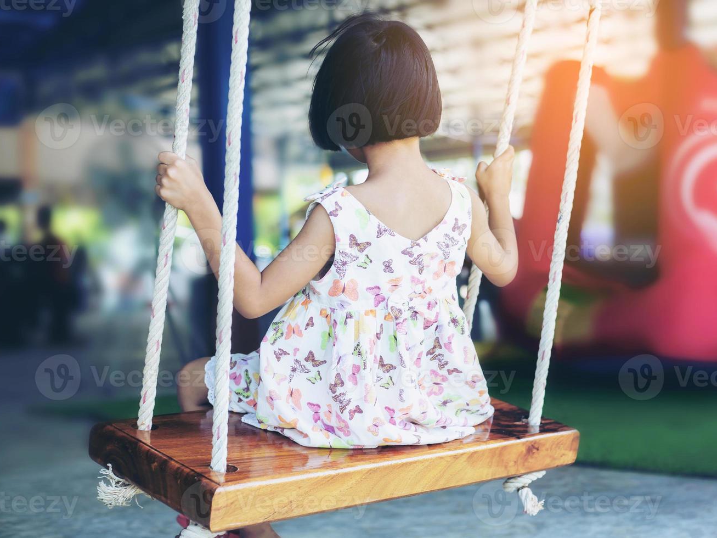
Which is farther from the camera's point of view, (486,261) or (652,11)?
(652,11)

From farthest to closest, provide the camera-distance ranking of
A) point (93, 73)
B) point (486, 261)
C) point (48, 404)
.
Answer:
point (93, 73)
point (48, 404)
point (486, 261)

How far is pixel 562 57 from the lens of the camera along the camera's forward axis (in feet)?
10.3

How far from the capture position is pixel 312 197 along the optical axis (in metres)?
1.14

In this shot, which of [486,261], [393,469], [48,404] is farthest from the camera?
[48,404]

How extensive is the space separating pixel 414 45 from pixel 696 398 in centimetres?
240

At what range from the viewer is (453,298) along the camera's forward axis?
1.26 m

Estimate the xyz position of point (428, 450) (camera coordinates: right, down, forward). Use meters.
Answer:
(0.10, 0.26, 1.11)

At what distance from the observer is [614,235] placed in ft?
10.2

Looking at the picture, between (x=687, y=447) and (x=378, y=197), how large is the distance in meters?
2.00

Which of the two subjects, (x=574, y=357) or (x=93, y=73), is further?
(x=93, y=73)

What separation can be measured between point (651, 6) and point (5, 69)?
4.81 m

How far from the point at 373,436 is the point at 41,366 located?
4.36 metres

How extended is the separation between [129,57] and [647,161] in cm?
377

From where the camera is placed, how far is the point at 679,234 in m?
2.91

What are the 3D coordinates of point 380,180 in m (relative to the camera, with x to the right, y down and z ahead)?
(0.03, -0.14, 1.17)

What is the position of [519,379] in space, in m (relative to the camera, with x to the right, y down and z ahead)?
(0.72, 0.49, 3.41)

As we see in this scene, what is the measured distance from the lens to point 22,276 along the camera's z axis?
5.81 meters

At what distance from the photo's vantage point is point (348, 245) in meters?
1.12

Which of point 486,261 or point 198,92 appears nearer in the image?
point 486,261

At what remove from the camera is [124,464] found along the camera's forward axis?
3.54 ft

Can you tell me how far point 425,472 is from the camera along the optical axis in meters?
1.09

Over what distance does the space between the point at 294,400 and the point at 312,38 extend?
3095 millimetres
